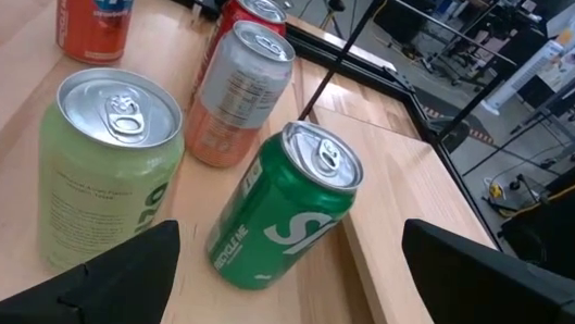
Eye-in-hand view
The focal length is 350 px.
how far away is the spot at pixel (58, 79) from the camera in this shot 31.4 cm
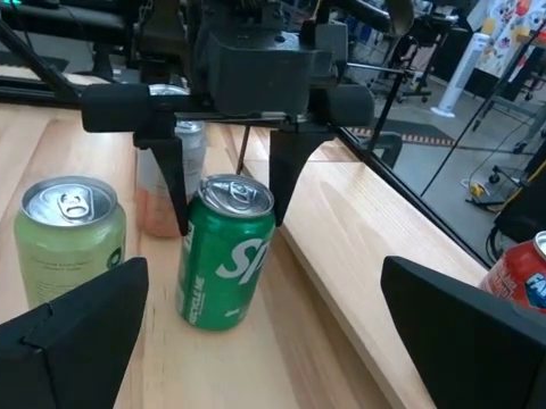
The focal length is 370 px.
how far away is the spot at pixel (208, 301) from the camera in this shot 28.7 cm
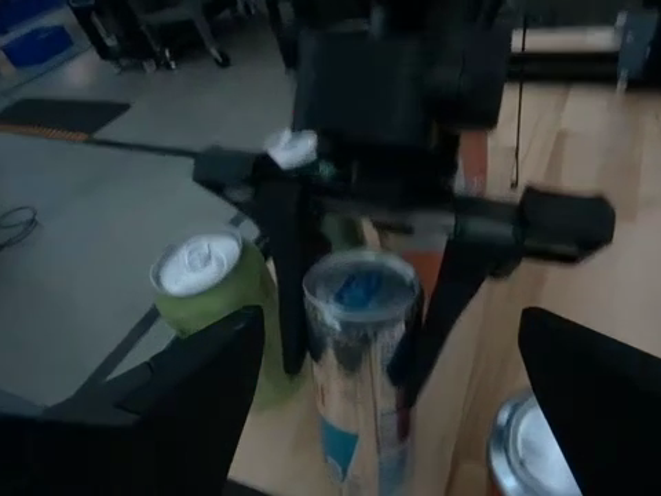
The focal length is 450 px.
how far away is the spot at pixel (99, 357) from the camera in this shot 158.3 cm
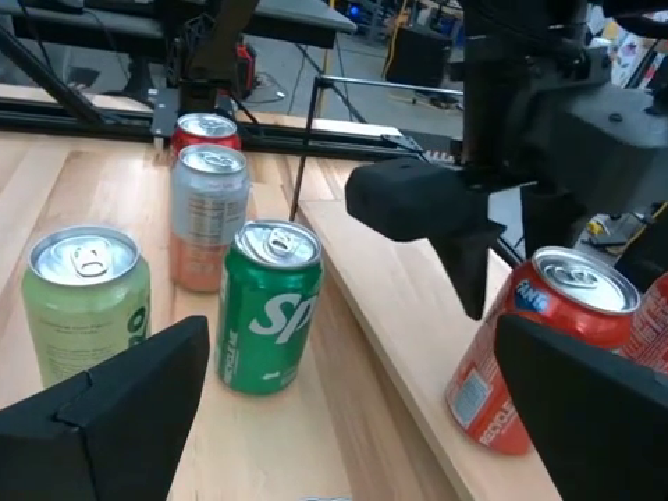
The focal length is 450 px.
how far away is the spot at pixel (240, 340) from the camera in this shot 29.9 cm
